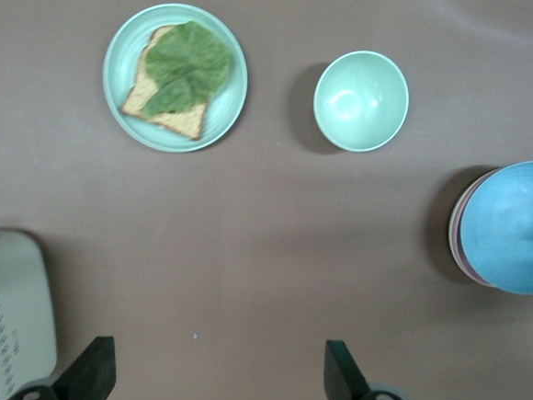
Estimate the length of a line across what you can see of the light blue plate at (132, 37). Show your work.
Physical size ~ 20.5 cm
Opposite edges: (103, 78), (247, 78)
Size in pixels = 247 - 103 = 144 px
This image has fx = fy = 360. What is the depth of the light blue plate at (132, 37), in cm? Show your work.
Distance = focal length * physical size / size in pixels = 360 * 20.5 / 144 = 51.2 cm
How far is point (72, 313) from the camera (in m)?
0.574
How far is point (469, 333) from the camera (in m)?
0.623
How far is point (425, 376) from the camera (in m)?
0.632
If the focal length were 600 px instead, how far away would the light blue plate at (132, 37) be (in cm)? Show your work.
Distance = focal length * physical size / size in pixels = 600 * 20.5 / 144 = 85.4 cm
